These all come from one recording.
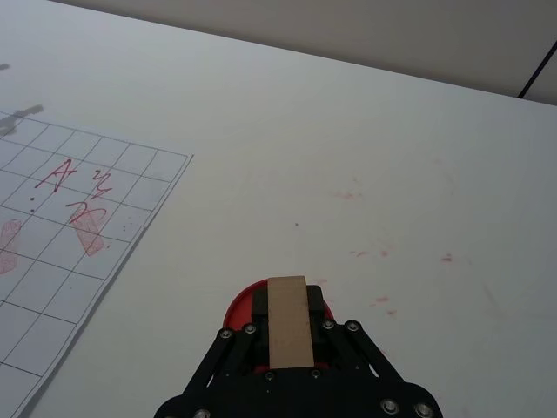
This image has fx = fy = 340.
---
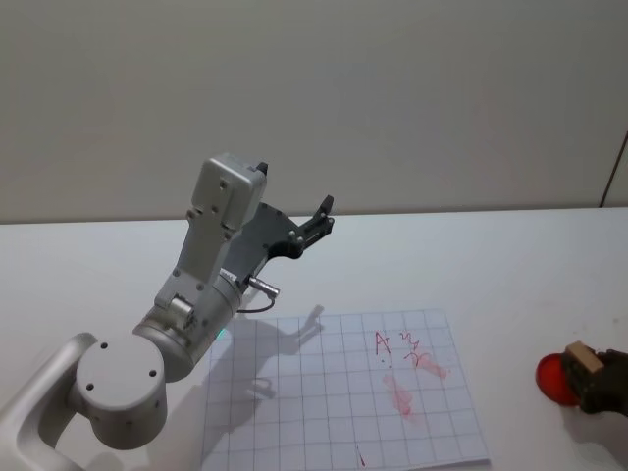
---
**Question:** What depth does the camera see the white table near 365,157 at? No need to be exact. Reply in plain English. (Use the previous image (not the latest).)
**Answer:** Its depth is about 285 mm.

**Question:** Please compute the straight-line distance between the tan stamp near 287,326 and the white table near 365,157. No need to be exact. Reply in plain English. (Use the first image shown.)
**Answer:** Approximately 183 mm.

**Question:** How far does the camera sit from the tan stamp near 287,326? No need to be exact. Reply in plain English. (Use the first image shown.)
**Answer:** Maybe 142 mm.

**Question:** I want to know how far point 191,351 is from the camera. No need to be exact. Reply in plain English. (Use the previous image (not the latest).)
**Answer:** Close to 184 mm.

